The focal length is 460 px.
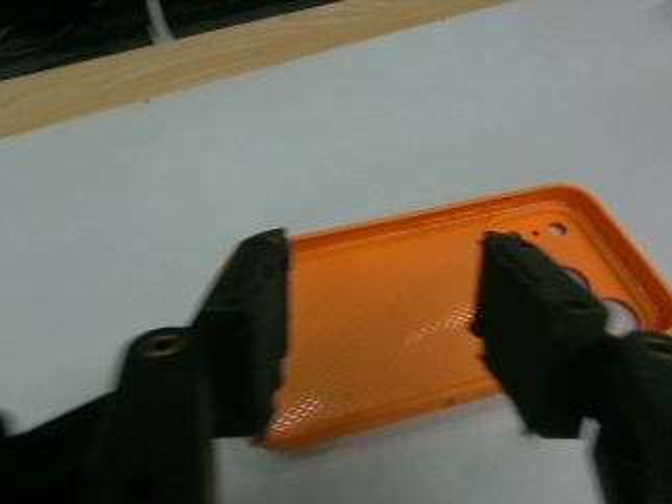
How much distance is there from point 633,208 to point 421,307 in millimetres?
114

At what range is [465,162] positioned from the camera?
22.0 centimetres

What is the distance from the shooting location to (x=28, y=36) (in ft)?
4.98

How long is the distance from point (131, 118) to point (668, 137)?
11.08 inches

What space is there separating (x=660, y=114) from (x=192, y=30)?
5.372 ft

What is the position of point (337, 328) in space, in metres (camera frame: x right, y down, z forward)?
(0.000, 0.027, 0.163)

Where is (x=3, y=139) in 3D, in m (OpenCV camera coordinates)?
(-0.168, -0.057, 0.231)

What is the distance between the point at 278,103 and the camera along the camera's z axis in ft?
0.82

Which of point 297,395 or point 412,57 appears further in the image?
point 412,57

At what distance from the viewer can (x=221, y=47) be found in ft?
1.05

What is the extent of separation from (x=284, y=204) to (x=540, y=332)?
0.14 metres

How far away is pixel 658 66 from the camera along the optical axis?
10.79 inches

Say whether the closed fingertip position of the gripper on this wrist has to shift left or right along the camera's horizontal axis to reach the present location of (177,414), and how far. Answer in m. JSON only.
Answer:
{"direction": "left", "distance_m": 0.031}

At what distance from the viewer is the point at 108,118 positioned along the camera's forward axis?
0.795 feet

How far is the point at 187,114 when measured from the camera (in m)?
0.24

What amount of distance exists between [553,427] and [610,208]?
15.7cm

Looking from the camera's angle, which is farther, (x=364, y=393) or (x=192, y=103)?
(x=192, y=103)

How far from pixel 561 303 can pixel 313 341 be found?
0.10 metres

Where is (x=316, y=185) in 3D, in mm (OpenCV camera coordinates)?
(-9, -30, 210)

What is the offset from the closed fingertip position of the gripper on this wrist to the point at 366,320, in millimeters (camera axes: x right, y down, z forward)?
(0, 17, 51)

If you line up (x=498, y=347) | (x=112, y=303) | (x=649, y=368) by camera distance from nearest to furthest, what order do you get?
(x=649, y=368)
(x=498, y=347)
(x=112, y=303)

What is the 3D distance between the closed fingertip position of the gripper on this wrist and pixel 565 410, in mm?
50

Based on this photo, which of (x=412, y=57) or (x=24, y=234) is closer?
(x=24, y=234)

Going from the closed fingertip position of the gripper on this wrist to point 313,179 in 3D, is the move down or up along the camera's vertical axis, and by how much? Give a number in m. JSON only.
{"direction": "up", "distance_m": 0.041}

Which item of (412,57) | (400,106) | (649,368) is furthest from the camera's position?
(412,57)

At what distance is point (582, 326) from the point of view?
0.07m

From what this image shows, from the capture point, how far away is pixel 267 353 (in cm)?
8.4
